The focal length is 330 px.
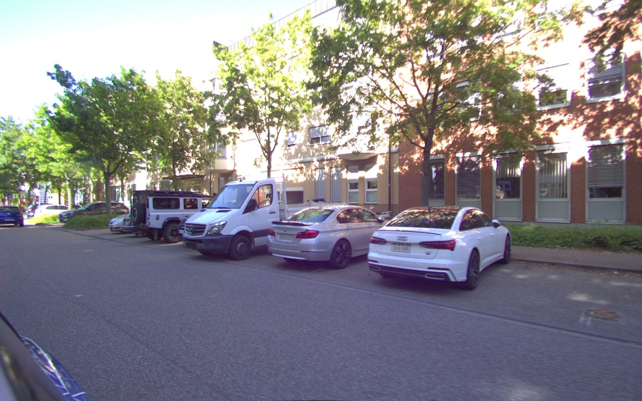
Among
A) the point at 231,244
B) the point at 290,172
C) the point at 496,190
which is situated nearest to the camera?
the point at 231,244

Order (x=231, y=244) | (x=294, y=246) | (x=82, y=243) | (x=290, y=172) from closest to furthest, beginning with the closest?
(x=294, y=246)
(x=231, y=244)
(x=82, y=243)
(x=290, y=172)

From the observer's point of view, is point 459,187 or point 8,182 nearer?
point 459,187

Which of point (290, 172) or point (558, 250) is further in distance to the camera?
point (290, 172)

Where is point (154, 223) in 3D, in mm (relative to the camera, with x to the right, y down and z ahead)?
(-6185, 882, 12821)

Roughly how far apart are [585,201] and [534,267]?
28.0 ft

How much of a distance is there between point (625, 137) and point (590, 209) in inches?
117

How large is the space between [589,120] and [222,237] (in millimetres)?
15033

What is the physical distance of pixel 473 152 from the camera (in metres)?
16.6

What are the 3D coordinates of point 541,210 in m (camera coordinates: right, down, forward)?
(10.05, 0.47, 14.90)

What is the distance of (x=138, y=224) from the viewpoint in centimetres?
1288

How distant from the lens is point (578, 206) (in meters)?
13.9

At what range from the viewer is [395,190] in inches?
763

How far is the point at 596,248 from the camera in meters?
9.48

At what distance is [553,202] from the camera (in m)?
14.6

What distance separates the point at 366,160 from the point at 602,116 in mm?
11118

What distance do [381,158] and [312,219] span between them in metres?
12.8

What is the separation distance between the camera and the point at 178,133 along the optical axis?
2616 centimetres

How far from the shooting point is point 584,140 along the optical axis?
13.7 metres

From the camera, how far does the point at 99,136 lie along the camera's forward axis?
21.1 meters

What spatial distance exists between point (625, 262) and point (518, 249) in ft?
8.24

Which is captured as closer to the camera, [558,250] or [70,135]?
[558,250]

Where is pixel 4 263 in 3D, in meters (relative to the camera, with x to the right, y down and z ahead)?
(-8.21, 1.64, 8.80)
